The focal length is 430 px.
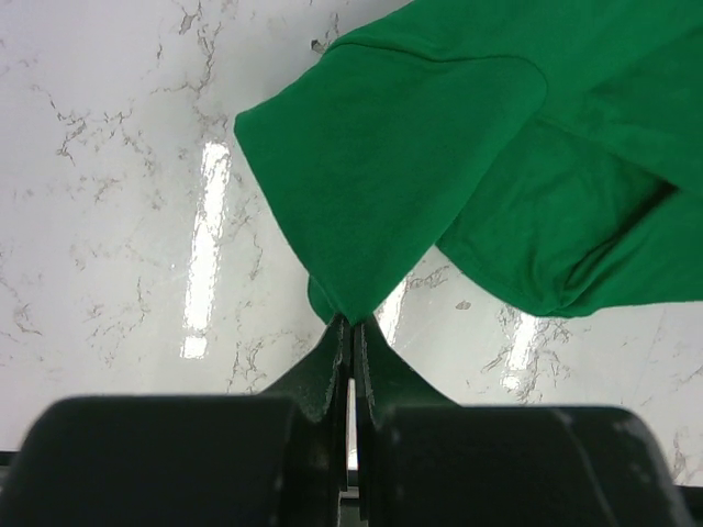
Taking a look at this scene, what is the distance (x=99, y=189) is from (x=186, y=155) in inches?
2.10

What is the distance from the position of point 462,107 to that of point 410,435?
0.212 meters

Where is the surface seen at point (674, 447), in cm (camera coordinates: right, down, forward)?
(27.6, 15.8, 37.1)

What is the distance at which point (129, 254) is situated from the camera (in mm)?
258

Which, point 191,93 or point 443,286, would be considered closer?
point 191,93

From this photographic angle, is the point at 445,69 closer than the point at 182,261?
Yes

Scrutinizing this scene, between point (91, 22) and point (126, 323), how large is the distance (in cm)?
17.0

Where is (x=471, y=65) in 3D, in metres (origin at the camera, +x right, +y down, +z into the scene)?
(0.060, -0.105, 0.224)

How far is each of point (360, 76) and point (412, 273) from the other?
13.2 cm

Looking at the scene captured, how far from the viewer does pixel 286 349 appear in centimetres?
28.9

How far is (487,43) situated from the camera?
8.88 inches

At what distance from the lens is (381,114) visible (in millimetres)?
209

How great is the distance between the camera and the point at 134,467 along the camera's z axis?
31 millimetres

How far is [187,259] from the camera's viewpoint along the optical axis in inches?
10.39

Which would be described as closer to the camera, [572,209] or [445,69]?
[445,69]

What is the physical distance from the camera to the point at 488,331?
0.311 meters

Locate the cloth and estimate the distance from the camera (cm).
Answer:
(441,164), 20.5 cm

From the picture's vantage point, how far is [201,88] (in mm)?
242
